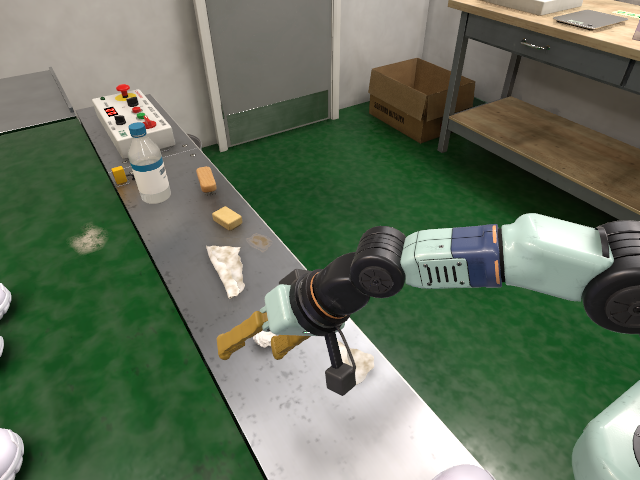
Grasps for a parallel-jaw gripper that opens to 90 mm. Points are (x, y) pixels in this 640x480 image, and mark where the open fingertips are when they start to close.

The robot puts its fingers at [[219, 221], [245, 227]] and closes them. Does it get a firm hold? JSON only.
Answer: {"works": false, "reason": "finger_hits_object"}

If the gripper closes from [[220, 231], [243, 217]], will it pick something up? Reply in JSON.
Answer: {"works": true}

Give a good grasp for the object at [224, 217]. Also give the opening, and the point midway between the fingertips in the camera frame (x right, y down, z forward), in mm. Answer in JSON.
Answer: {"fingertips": [[222, 233], [240, 212]], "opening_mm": 80, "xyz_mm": [-198, -38, 1016]}

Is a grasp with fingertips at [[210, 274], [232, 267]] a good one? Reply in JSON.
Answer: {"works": true}

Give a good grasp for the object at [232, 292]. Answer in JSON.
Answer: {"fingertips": [[211, 274], [231, 267]]}

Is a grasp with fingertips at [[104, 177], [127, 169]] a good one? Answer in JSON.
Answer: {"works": false, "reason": "misses"}

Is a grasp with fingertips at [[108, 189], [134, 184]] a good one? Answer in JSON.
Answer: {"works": false, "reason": "misses"}

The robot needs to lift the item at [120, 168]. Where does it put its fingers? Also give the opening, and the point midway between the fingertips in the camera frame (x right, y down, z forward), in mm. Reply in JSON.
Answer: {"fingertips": [[110, 181], [130, 176]], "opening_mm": 49, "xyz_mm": [-504, -155, 1150]}

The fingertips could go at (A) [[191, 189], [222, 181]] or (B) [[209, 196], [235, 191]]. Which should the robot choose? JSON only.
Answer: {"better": "A", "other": "finger_hits_object"}

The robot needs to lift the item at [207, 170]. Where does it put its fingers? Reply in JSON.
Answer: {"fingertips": [[196, 186], [218, 182]]}

